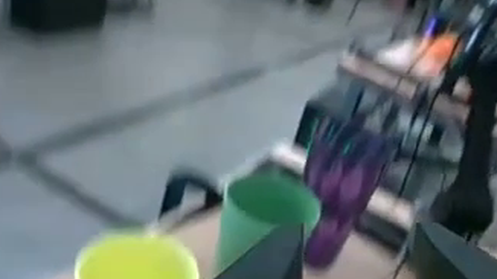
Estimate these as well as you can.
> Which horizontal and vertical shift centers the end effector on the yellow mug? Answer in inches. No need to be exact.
left by 6, down by 6
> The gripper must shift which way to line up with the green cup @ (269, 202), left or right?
left
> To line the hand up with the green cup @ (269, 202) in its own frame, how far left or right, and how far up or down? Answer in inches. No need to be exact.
left by 2, down by 6
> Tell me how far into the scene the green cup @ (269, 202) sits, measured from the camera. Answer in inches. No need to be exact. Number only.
18
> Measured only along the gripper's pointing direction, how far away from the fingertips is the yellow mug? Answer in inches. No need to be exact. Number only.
10
